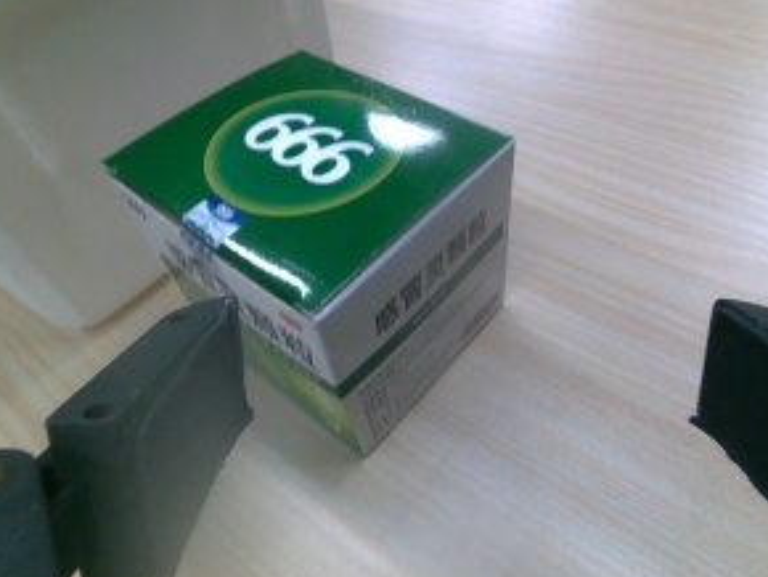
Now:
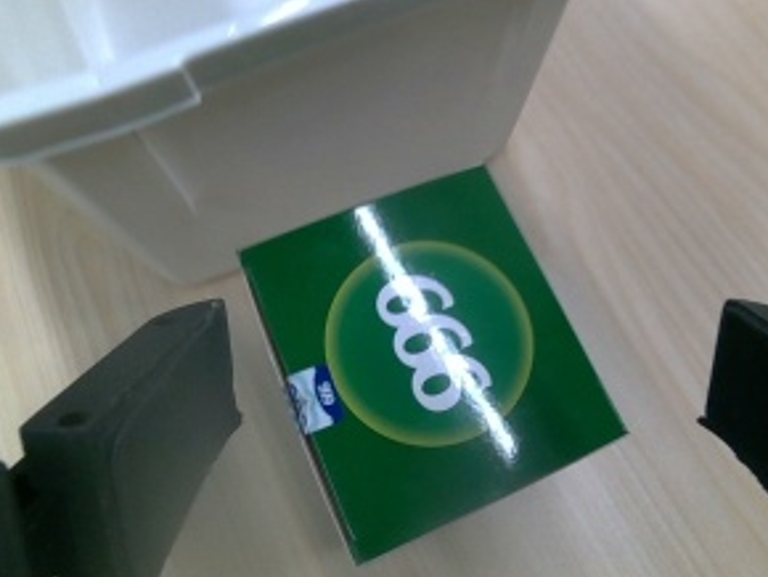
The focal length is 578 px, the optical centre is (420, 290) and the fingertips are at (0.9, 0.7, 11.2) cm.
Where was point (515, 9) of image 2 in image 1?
out of view
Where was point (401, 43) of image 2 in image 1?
out of view
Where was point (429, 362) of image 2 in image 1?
[311, 156]
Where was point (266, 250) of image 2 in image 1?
[129, 150]
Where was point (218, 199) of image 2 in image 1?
[81, 168]
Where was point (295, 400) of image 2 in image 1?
[195, 230]
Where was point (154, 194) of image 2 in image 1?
[5, 144]
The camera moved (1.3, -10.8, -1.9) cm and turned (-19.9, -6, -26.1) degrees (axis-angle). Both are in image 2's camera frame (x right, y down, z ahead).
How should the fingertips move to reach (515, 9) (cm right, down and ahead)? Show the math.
Same point in image 1: out of view, so can't triangulate
Depth by eye ≈ 15.6 cm
Right of the camera = (x - centre x) · depth / focal length = (515 - 420) · 15.6 / 578 = 2.6 cm
Down from the camera = (y - centre y) · depth / focal length = (9 - 290) · 15.6 / 578 = -7.6 cm
Offset = (right, down, depth) - fingertips = (2.6, -7.6, 15.6) - (0.9, 0.7, 11.2) = (1.7, -8.3, 4.4) cm
Between the fingers? no
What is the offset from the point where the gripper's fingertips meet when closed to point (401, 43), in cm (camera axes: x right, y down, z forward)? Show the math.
Same point in image 1: out of view, so can't triangulate
Depth by eye ≈ 14.6 cm
Right of the camera = (x - centre x) · depth / focal length = (401 - 420) · 14.6 / 578 = -0.5 cm
Down from the camera = (y - centre y) · depth / focal length = (43 - 290) · 14.6 / 578 = -6.2 cm
Offset = (right, down, depth) - fingertips = (-0.5, -6.2, 14.6) - (0.9, 0.7, 11.2) = (-1.4, -6.9, 3.4) cm
Between the fingers? no
